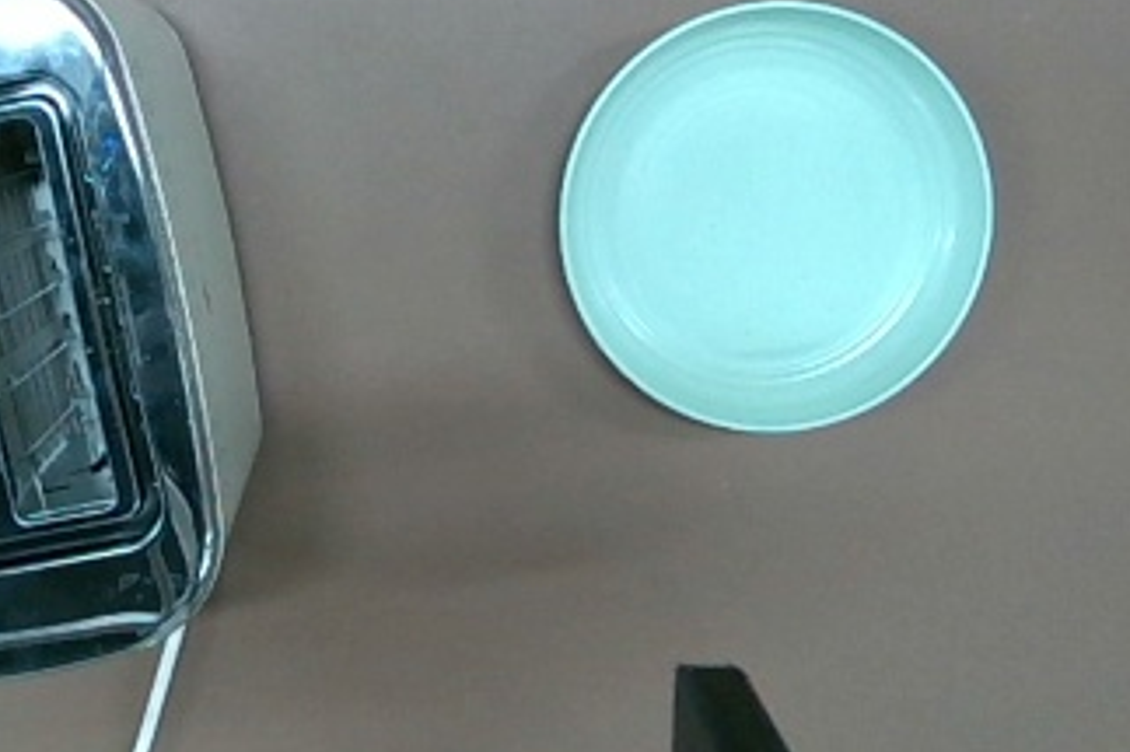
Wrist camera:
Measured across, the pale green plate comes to 19.8 cm.
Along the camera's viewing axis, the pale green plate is 63.5 cm out.
